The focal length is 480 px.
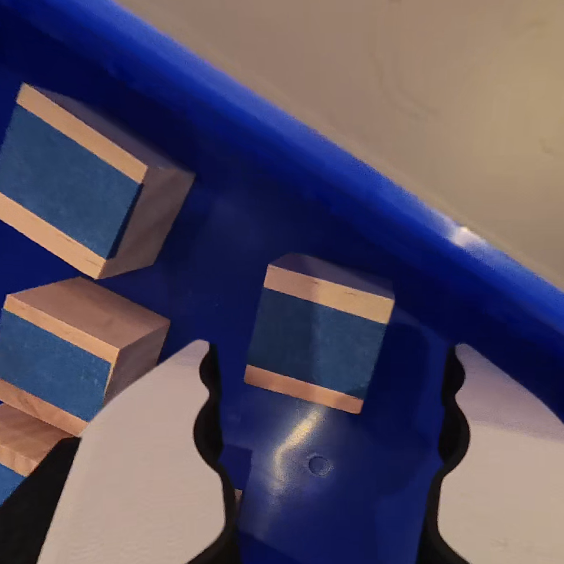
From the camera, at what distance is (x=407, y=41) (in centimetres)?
16.5

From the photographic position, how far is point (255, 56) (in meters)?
0.18

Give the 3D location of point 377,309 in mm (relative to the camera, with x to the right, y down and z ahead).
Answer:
(29, 9, 138)

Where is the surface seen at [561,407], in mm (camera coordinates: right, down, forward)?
(109, 48, 167)

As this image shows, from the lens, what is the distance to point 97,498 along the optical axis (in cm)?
7.6

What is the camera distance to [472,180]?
0.17m

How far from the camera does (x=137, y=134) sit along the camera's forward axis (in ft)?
0.60

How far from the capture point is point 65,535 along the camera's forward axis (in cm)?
6.9

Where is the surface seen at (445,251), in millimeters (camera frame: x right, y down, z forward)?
(28, -5, 79)

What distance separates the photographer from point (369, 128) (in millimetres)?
171

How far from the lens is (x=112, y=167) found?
148 mm

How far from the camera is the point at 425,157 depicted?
168 mm
